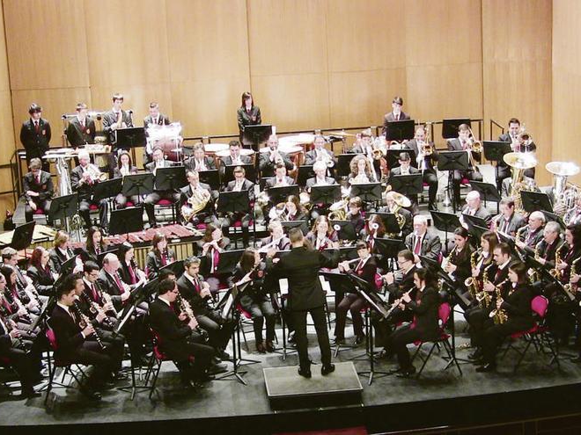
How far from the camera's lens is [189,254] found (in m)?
12.5

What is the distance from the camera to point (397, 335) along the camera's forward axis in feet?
30.9

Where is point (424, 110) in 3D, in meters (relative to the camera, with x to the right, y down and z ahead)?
(2.62, -2.10, 18.19)

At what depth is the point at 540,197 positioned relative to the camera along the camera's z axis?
1146cm

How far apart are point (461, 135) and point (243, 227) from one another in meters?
3.85

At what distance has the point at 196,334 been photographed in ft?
31.9

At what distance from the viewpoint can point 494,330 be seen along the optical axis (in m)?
9.41

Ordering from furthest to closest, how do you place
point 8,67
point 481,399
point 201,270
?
1. point 8,67
2. point 201,270
3. point 481,399

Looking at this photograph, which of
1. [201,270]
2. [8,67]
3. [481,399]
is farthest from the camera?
[8,67]

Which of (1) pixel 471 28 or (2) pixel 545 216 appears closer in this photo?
(2) pixel 545 216

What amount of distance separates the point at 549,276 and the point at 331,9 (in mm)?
10021

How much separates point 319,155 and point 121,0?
5665 millimetres

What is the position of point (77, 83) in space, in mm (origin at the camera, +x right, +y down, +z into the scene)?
(-3916, -2466, 17388)

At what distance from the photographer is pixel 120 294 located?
10.3m

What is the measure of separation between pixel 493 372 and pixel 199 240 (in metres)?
4.53

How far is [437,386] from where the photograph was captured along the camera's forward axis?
30.6ft

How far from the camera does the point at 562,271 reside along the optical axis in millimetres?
10157

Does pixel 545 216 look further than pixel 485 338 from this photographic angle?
Yes

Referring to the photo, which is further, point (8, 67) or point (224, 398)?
point (8, 67)

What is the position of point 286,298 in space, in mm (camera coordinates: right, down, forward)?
(-43, 881, 10187)

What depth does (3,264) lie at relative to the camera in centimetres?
1075

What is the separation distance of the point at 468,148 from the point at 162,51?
644 centimetres

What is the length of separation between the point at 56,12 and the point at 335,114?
5523mm
